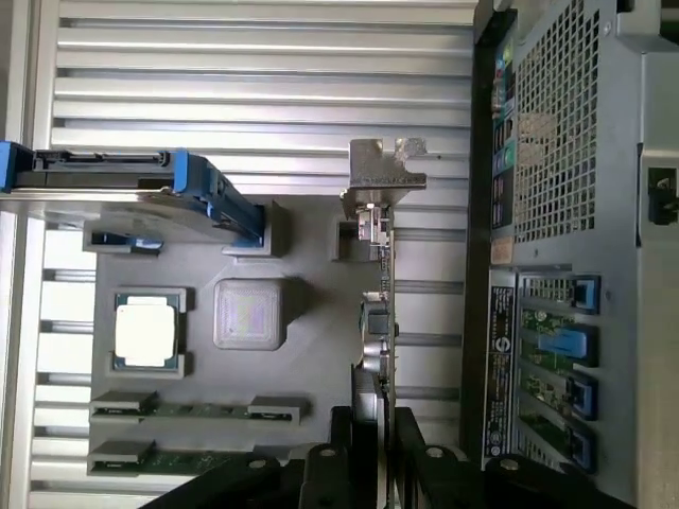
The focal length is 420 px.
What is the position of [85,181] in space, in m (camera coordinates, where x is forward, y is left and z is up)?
(0.163, 0.100, 0.031)

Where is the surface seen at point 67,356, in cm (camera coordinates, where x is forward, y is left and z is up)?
(31.8, 20.9, -7.5)

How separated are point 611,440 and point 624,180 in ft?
0.311

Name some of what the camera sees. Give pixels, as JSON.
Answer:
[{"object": "thin green gpu card", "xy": [380, 318]}]

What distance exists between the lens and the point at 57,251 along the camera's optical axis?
0.323 metres

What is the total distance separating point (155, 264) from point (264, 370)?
0.114 meters

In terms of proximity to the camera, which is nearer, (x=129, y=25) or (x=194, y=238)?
(x=194, y=238)

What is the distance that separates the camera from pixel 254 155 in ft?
1.060

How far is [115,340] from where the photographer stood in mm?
308

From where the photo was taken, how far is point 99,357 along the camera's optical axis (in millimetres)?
310

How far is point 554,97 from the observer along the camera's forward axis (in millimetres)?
211

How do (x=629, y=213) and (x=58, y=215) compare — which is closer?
(x=629, y=213)

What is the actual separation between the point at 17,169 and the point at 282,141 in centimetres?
18.9

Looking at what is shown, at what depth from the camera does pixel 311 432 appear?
30.3 cm

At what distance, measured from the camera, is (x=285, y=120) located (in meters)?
0.324

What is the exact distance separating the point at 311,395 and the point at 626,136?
24.6 cm

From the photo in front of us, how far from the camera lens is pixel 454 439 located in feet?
1.005

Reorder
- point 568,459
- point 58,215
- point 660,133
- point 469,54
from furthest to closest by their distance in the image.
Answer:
point 469,54, point 58,215, point 568,459, point 660,133
